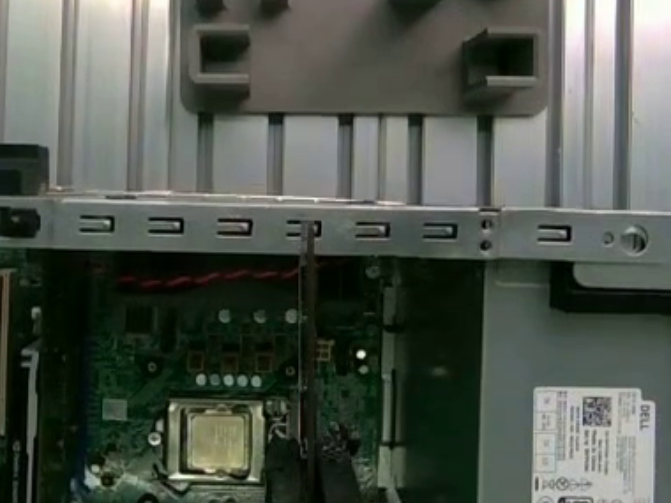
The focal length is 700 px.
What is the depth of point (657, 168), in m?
0.395
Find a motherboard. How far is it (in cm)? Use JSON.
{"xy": [110, 389], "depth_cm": 37.8}
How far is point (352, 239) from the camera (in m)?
0.225
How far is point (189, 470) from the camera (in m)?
0.373
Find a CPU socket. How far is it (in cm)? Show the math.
Location: (216, 436)
Edge pixels: (215, 401), (215, 482)
Size in the image = 482 - 401 = 81 px
Real size ~ 4.4 cm
Distance = focal length * real size / size in the image = 700 * 4.4 / 81 = 38.0 cm
